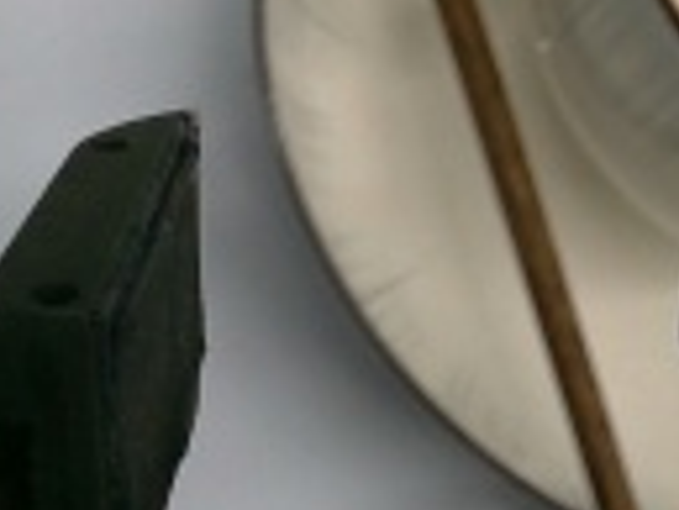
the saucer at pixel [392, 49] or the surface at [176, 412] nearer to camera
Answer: The surface at [176, 412] is nearer.
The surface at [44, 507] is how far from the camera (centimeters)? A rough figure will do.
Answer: Looks like 8 centimeters.
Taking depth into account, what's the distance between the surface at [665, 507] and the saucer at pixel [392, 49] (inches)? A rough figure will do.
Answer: Around 4 inches.
